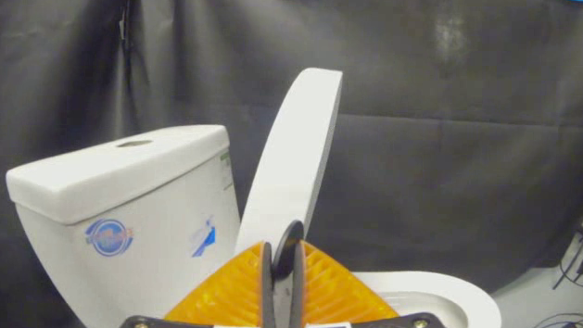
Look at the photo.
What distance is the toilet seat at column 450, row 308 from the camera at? 381 millimetres.
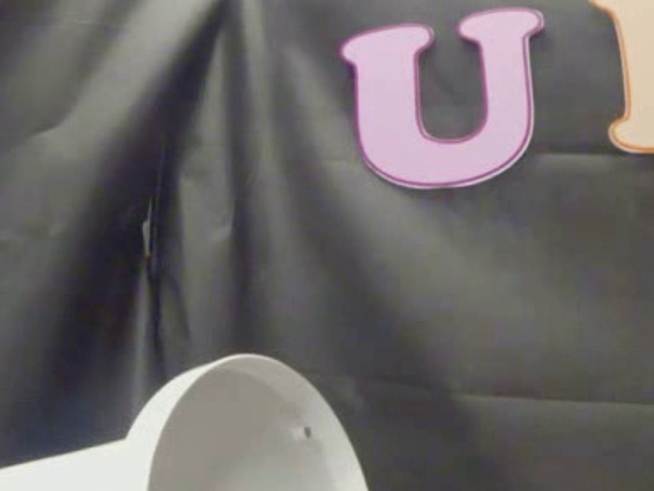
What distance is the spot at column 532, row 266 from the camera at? 690 millimetres.
